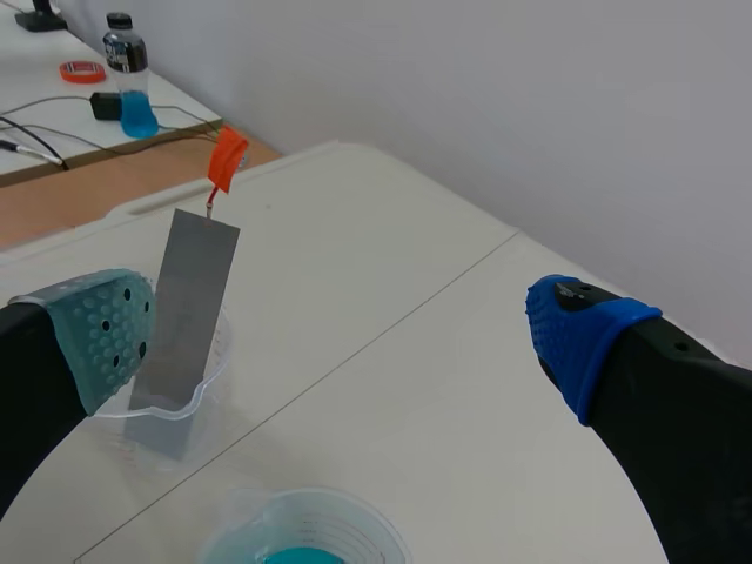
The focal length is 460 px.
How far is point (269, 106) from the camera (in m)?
0.951
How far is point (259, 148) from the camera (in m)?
0.998
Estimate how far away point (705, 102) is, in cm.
47.9
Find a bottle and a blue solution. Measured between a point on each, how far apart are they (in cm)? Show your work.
Bottle: at (123, 46), depth ≈ 82.1 cm
Blue solution: at (139, 123), depth ≈ 93.6 cm
Offset across the image ≈ 10.7 cm
Depth offset = 93.6 − 82.1 = 11.5 cm
Total distance = √(offset across the image² + depth offset²) = √(10.7² + 11.5²) = 15.7 cm
